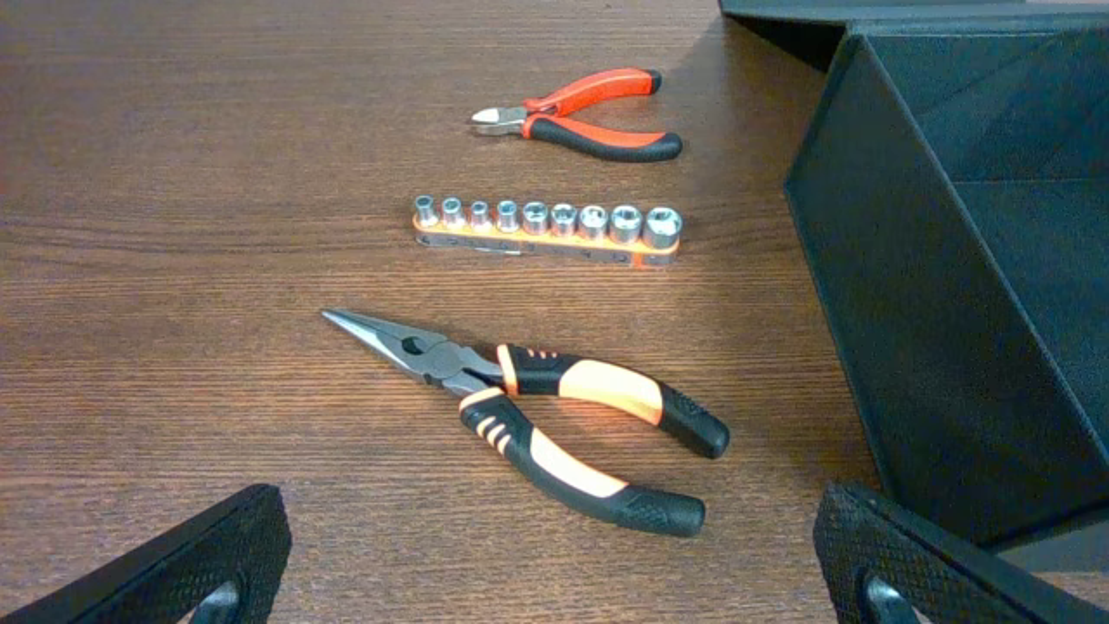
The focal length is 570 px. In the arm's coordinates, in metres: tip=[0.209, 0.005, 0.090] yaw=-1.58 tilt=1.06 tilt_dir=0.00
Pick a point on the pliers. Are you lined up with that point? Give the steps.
Pliers: at (441, 363)
Spot straight below the gripper: (557, 600)
Offset right in the picture ≈ -0.045 m
Offset up in the picture ≈ 0.080 m
Picture right, in the arm's axes = (cos(yaw), sin(yaw)) = (cos(-1.58), sin(-1.58)) = (-0.009, -1.000)
Picture up, in the arm's axes = (-sin(yaw), cos(yaw)) = (1.000, -0.009)
Move = offset right × picture right + offset up × picture up = -0.045 × (-0.009, -1.000) + 0.080 × (1.000, -0.009) = (0.080, 0.044) m
New position = tip + move = (0.209, 0.005) + (0.080, 0.044) = (0.289, 0.049) m
Distance to move = √(0.080² + 0.044²) = 0.091 m
Lined up (within 0.02 m)? 0.091 ≥ 0.02, so no
